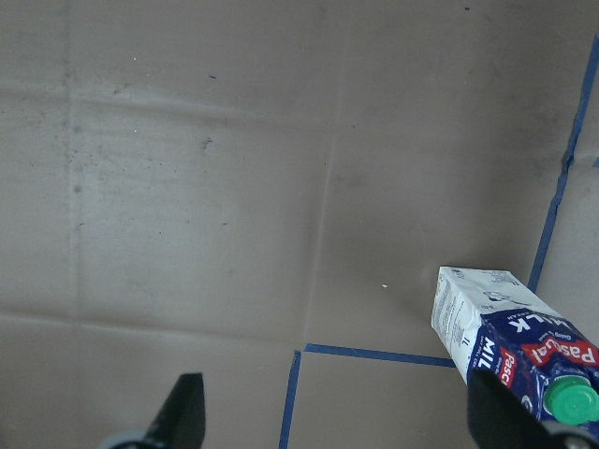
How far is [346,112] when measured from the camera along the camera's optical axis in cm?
41.2

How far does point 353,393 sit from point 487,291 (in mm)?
193

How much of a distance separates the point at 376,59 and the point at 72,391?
0.48 m

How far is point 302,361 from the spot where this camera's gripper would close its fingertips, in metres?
0.33

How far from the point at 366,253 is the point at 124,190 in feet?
0.82

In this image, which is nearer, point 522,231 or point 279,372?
point 522,231

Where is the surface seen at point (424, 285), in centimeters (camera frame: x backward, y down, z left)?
(-45.6, 6.4, -12.9)

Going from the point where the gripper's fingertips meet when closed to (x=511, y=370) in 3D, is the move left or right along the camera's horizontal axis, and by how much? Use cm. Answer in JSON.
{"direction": "right", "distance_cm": 13.6}

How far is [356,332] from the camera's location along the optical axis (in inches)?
18.45

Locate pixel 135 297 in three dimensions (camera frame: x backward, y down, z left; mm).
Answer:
(-458, 77, 175)

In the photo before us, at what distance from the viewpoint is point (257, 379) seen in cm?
48.2

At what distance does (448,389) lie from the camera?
1.596ft

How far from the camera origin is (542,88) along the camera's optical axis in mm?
408

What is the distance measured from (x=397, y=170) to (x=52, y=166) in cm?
33.6

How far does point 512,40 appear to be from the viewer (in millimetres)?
397

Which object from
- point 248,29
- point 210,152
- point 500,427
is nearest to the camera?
point 500,427

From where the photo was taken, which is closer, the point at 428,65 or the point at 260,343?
the point at 428,65

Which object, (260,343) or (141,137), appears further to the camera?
(260,343)

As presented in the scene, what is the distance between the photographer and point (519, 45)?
398 millimetres

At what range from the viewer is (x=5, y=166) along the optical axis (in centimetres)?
42.4

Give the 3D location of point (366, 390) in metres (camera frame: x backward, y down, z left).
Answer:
(-0.486, 0.185, -0.072)

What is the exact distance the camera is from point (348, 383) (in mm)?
484

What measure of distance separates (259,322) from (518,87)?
345 mm

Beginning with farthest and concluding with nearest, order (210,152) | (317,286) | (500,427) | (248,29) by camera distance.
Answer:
(317,286) → (210,152) → (248,29) → (500,427)

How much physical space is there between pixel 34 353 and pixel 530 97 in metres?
0.57

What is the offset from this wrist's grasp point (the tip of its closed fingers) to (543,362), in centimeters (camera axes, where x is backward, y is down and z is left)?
(-12.8, 3.4, -14.9)

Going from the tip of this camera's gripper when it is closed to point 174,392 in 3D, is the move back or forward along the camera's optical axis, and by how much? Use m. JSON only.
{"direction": "back", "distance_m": 0.029}
